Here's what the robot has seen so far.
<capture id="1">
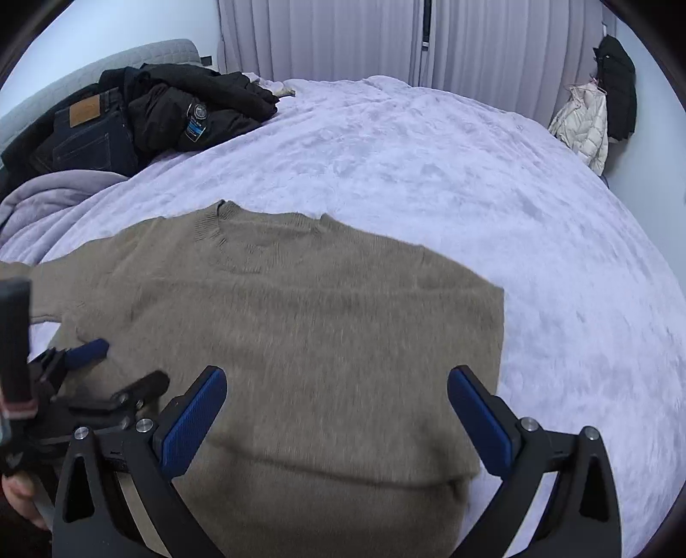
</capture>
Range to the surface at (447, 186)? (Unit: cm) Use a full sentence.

Relative to the camera, the surface at (447, 186) sits at a depth of 31.9 cm.

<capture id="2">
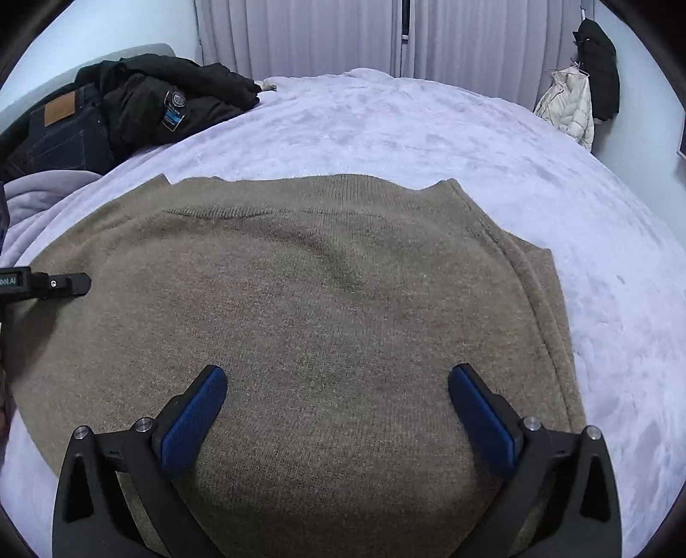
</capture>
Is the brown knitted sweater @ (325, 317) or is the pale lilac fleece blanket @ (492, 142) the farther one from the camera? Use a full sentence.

Given the brown knitted sweater @ (325, 317) and the pale lilac fleece blanket @ (492, 142), the farther one from the lens is the pale lilac fleece blanket.

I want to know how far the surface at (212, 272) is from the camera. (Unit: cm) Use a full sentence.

Measured from the camera, the surface at (212, 272) is 14.0 cm away.

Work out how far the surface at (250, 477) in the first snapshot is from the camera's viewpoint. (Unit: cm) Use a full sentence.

The camera is separated from the surface at (250, 477) in the first snapshot by 12.4 cm.

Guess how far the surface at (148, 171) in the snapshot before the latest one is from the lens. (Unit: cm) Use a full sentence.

Relative to the camera, the surface at (148, 171) in the snapshot before the latest one sits at a depth of 42.9 cm.

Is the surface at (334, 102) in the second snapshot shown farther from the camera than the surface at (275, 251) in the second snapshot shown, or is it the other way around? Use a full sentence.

Of the surface at (334, 102) in the second snapshot shown and the surface at (275, 251) in the second snapshot shown, the one farther from the camera is the surface at (334, 102) in the second snapshot shown.

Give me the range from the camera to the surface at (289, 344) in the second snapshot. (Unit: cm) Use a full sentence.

Along the camera's viewing axis, the surface at (289, 344) in the second snapshot is 11.1 cm out.

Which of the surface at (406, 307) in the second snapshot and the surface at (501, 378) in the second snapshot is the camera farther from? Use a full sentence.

Between the surface at (406, 307) in the second snapshot and the surface at (501, 378) in the second snapshot, the one lying at greater depth is the surface at (406, 307) in the second snapshot.

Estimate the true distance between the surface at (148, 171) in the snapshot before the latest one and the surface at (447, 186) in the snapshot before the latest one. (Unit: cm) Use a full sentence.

Going straight from the surface at (148, 171) in the snapshot before the latest one to the surface at (447, 186) in the snapshot before the latest one covers 59.2 cm.

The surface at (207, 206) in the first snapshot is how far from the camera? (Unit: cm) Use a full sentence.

The photo places the surface at (207, 206) in the first snapshot at a depth of 30.9 cm.

